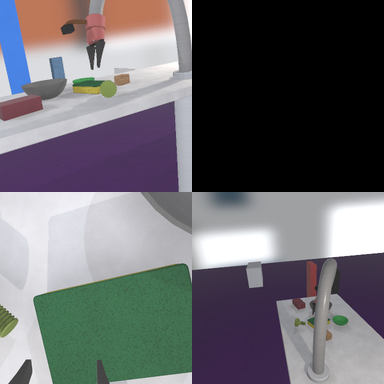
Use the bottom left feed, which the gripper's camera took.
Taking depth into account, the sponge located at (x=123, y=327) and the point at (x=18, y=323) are 10.2 centimeters apart.
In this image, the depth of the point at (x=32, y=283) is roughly 20.7 centimeters.
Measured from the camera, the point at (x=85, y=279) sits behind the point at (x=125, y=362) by 2.9 centimeters.
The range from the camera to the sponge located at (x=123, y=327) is 16.7 centimeters.
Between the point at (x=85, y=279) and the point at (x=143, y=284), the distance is 5.6 centimeters.
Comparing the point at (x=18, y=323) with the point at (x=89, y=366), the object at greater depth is the point at (x=18, y=323).
